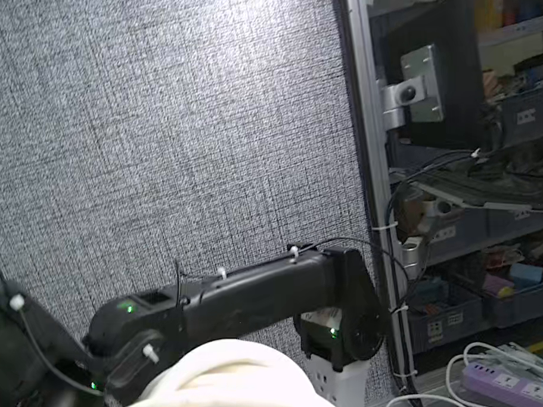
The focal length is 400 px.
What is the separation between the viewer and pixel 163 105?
0.68 m

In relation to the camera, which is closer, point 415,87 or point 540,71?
point 415,87

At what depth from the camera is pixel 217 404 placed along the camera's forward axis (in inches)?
3.66

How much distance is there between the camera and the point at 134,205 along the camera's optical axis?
26.71 inches

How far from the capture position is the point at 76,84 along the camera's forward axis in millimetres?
635

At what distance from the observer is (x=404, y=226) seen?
81.1 cm

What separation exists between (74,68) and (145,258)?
1.016 ft

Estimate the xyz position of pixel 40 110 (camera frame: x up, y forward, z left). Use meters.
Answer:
(0.137, 0.624, 0.369)

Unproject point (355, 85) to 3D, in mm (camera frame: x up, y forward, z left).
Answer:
(186, 748, -142)

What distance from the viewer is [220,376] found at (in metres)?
0.11

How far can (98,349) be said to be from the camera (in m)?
0.28

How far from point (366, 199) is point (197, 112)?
0.35m

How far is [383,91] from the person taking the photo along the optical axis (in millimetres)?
758

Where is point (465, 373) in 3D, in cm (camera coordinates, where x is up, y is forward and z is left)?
(-34.0, 85.1, -40.4)

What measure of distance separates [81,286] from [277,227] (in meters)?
0.37

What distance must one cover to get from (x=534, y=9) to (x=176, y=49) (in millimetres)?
2103

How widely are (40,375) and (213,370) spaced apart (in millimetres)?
215

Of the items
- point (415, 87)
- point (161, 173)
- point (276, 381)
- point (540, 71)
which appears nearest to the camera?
point (276, 381)

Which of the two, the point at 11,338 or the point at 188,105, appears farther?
the point at 188,105

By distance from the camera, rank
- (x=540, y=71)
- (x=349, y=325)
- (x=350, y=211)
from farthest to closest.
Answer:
(x=540, y=71)
(x=350, y=211)
(x=349, y=325)

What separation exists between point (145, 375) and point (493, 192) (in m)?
0.67

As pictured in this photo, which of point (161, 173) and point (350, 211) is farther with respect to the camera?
point (350, 211)

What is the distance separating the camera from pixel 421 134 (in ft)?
2.52
